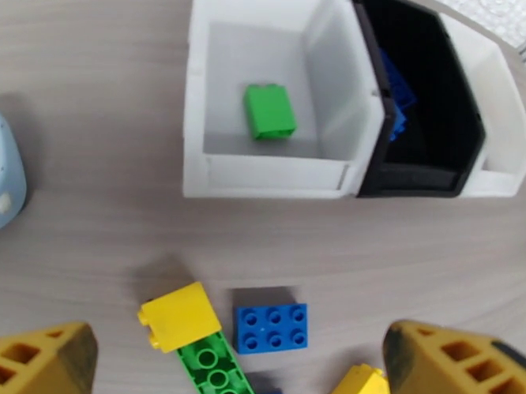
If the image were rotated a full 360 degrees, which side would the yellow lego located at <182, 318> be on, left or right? left
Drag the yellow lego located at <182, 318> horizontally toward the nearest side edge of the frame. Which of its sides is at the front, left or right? left
